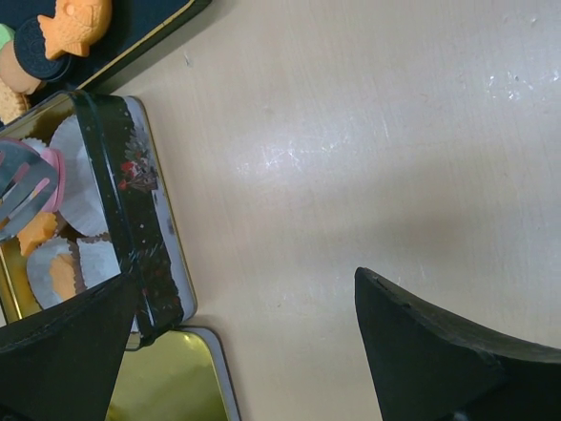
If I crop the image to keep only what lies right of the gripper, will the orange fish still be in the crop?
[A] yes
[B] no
[B]
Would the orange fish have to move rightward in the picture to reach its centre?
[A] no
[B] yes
[B]
